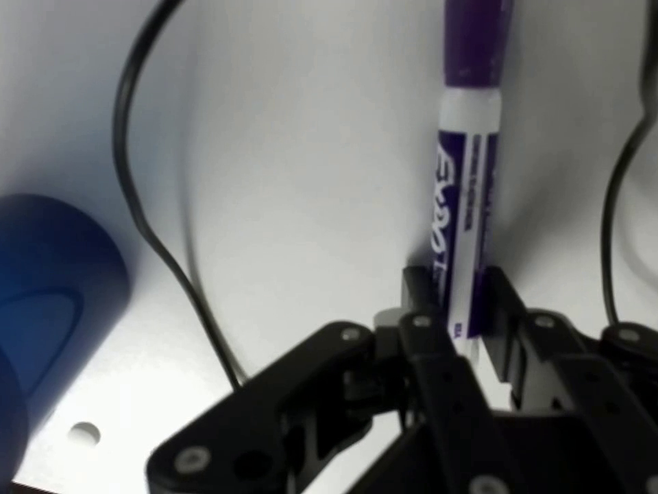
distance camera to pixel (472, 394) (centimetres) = 9
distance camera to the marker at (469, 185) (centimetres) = 14
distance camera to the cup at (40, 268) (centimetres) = 14
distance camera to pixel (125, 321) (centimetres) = 19
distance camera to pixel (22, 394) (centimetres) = 12
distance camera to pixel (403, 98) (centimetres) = 15
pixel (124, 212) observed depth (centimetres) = 18
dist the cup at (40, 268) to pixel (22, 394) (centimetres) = 4
